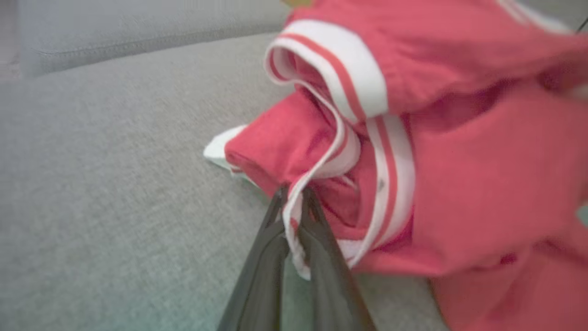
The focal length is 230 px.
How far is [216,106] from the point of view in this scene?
0.568ft

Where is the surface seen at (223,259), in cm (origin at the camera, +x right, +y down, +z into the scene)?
(-3.2, 3.7, 10.0)

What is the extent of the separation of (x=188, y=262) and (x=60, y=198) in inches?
2.93

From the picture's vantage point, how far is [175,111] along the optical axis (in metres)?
0.163

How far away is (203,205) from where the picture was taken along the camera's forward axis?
115mm

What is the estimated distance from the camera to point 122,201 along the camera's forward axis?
110mm

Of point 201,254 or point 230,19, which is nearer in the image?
point 201,254

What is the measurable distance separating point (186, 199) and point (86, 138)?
0.083 meters

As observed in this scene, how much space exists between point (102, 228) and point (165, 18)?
0.437 metres

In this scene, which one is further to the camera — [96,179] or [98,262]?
[96,179]

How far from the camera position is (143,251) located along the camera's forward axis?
96 millimetres

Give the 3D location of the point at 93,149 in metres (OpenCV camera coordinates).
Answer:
(-0.119, -0.015, 0.128)

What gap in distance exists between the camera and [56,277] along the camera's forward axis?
8.4cm

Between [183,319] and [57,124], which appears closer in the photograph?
[183,319]

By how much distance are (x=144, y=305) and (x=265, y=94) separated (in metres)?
0.169

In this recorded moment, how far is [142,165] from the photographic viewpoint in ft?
0.412

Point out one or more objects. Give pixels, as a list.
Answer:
- crumpled red-and-white mesh garment (459,160)

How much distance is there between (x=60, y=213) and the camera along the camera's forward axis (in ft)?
0.330
